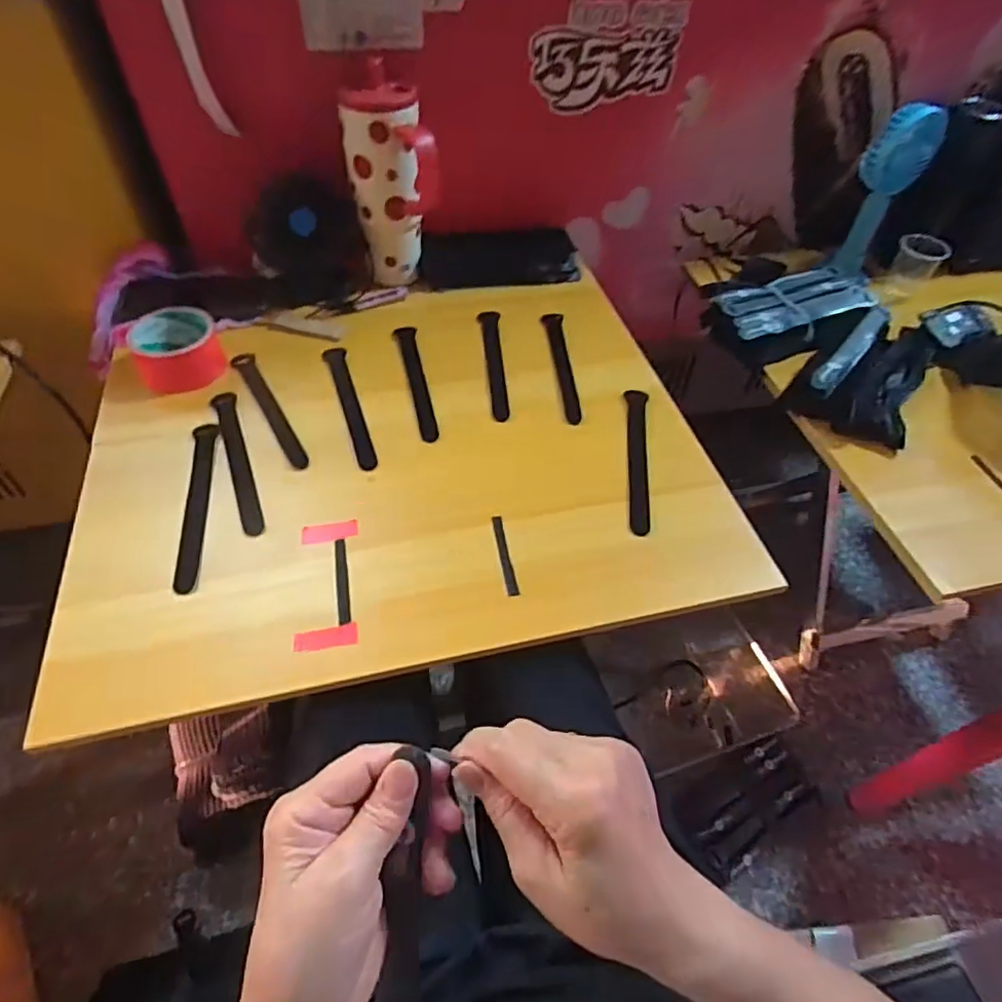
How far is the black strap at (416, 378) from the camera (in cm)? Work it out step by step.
Edge pixels: (403, 327), (430, 443)
Real span ≈ 13.2 cm
Span in the image = √((430 - 403)² + (443 - 327)²) = 119 px
Focal length ≈ 620 px
Distance = focal length × real span / span in the image = 620 × 13.2 / 119 = 68.8 cm
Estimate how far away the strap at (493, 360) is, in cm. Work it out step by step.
Edge pixels: (488, 311), (500, 422)
Real span ≈ 12.8 cm
Span in the image = √((500 - 488)² + (422 - 311)²) = 112 px
Distance = focal length × real span / span in the image = 620 × 12.8 / 112 = 70.9 cm
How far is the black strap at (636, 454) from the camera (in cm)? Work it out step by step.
Edge pixels: (636, 389), (639, 537)
Real span ≈ 14.7 cm
Span in the image = √((639 - 636)² + (537 - 389)²) = 148 px
Distance = focal length × real span / span in the image = 620 × 14.7 / 148 = 61.6 cm
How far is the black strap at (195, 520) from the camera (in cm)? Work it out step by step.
Edge pixels: (206, 424), (183, 596)
Real span ≈ 15.8 cm
Span in the image = √((206 - 183)² + (596 - 424)²) = 174 px
Distance = focal length × real span / span in the image = 620 × 15.8 / 174 = 56.3 cm
